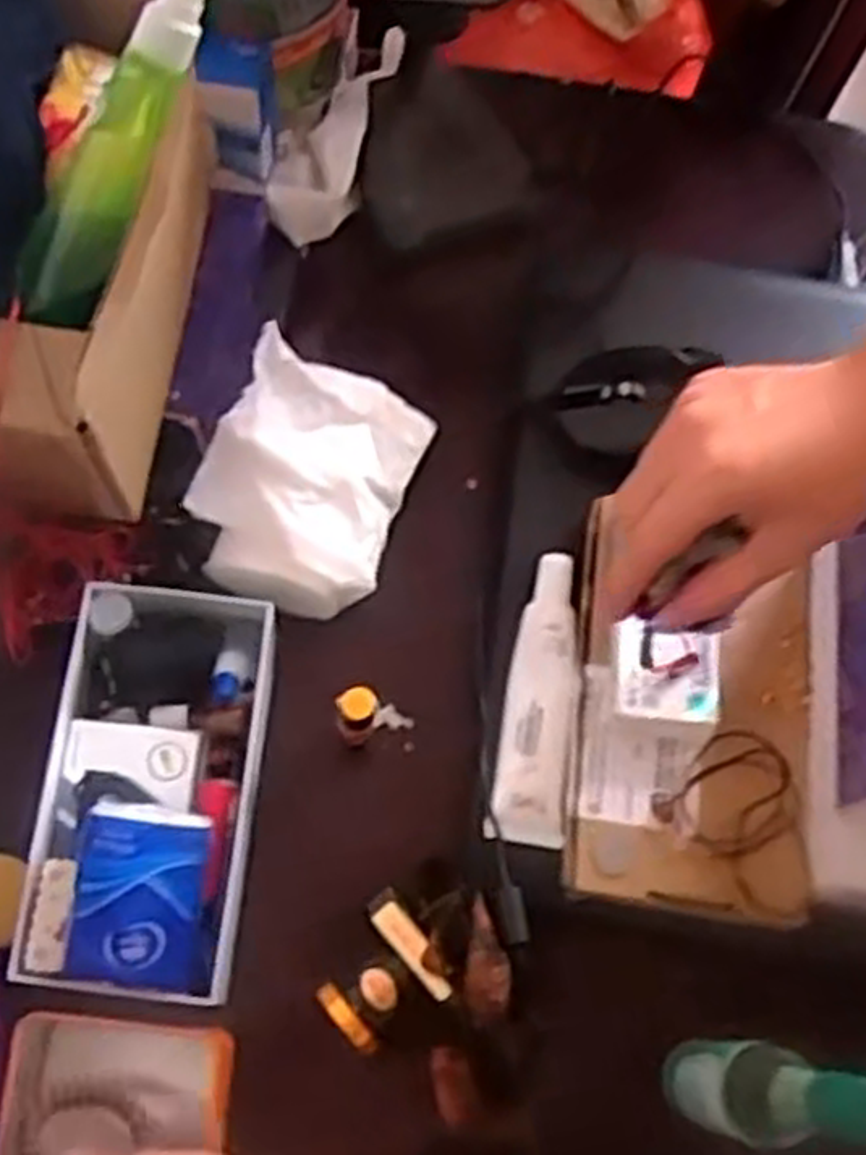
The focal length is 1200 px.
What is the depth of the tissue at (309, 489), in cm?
62.0
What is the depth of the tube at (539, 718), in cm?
59.5
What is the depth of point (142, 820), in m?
0.543
